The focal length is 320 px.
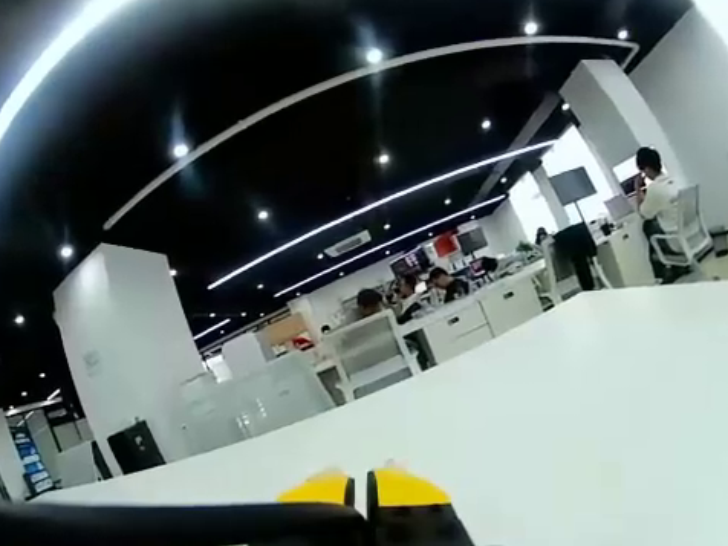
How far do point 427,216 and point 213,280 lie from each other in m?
3.15

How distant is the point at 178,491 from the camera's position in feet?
1.38

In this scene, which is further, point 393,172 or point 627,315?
point 393,172

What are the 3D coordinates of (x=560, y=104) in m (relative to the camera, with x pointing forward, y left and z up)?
(3.716, -2.912, 2.637)

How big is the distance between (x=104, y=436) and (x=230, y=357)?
165.3 cm

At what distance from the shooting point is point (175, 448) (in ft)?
6.54

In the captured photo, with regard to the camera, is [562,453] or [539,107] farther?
[539,107]

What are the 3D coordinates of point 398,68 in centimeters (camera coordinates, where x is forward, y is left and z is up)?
(256.3, -32.1, 192.8)

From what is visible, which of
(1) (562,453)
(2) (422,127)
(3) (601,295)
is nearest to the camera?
(1) (562,453)

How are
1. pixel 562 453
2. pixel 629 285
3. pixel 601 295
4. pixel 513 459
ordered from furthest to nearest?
pixel 629 285
pixel 601 295
pixel 513 459
pixel 562 453

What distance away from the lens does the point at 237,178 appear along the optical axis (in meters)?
3.14

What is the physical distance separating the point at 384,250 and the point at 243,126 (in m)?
2.64

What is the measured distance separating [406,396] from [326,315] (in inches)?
151.43

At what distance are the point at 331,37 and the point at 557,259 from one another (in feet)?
7.21

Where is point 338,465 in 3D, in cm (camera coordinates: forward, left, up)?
(35.1, 3.1, -23.9)

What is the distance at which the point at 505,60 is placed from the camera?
2697 mm

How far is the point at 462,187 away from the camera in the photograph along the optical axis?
4373 millimetres

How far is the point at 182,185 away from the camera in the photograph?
2.79 m

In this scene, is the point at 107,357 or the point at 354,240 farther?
the point at 354,240

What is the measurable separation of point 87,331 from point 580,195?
16.365ft

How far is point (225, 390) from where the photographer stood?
0.84 meters

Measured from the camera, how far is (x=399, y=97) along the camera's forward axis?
2972 millimetres

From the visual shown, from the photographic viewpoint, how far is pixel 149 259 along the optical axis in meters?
2.77
